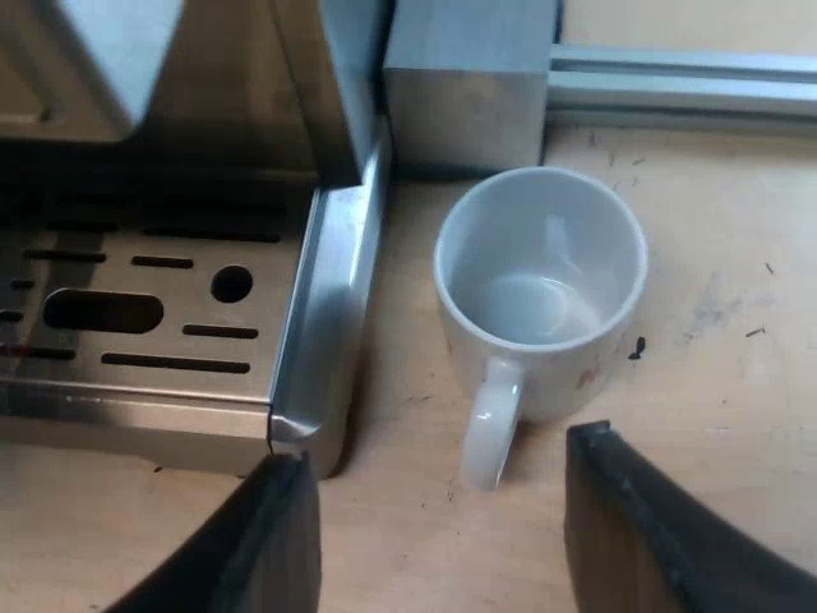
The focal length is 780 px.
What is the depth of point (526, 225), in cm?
34.0
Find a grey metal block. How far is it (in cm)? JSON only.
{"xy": [466, 96], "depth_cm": 36.7}
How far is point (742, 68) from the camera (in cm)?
39.9
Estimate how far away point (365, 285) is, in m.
0.374
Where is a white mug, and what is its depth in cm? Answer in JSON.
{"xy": [541, 287], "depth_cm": 38.1}
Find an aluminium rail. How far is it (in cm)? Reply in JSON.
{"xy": [683, 82], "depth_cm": 39.9}
